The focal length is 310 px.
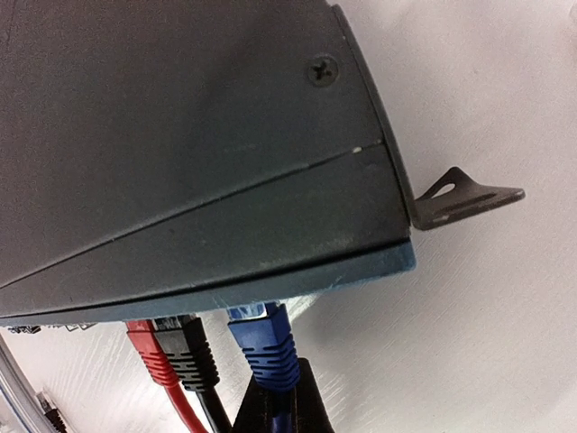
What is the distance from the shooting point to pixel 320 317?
0.326 ft

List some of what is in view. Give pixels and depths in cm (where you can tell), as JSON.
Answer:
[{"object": "metal mounting ear", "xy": [464, 198]}, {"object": "black plug", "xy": [187, 354], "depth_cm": 8.2}, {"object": "red plug", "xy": [148, 350], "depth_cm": 8.8}, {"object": "blue plug", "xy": [263, 347], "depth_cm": 7.4}]

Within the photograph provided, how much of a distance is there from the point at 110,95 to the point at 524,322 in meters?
0.138

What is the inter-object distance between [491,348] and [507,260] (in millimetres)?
31

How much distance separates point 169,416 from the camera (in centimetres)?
13.6

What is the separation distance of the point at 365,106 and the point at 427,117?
47 mm

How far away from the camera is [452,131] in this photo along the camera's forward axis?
0.259ft

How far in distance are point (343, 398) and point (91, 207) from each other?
0.105m

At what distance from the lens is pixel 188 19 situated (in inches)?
2.15

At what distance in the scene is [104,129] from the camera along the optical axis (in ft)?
0.217

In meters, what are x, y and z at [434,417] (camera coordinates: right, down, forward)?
(0.056, 0.074, 0.089)

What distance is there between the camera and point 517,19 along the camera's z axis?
0.064 meters

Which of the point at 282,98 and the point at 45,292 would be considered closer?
the point at 282,98

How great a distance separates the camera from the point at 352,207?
4.9 cm

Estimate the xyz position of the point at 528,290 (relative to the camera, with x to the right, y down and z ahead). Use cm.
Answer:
(7.8, 2.3, 7.5)

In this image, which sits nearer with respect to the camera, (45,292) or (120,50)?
(120,50)

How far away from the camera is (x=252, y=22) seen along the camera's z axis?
1.98 inches
